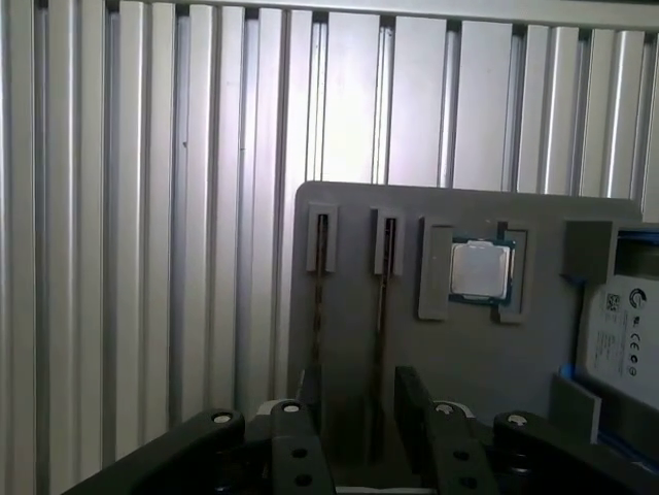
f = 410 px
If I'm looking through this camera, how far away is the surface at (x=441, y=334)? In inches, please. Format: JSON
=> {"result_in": 9.5}
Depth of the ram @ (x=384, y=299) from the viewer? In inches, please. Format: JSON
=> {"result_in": 9.3}
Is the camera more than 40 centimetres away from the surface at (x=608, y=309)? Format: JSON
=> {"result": false}
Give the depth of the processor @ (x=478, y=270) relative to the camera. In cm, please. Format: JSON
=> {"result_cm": 23.1}
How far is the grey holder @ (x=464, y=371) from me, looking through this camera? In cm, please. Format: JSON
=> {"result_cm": 24.2}
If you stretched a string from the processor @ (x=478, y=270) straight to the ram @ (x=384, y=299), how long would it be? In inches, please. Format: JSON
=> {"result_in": 2.2}
